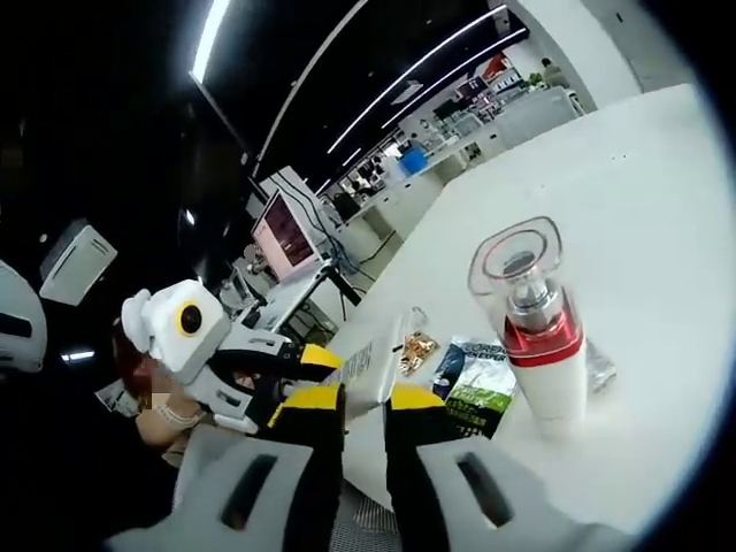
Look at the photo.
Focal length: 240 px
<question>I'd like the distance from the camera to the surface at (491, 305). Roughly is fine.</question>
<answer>3 inches</answer>
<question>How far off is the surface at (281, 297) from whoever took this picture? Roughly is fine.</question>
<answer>28 inches</answer>
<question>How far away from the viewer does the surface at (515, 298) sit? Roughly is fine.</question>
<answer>3 inches</answer>
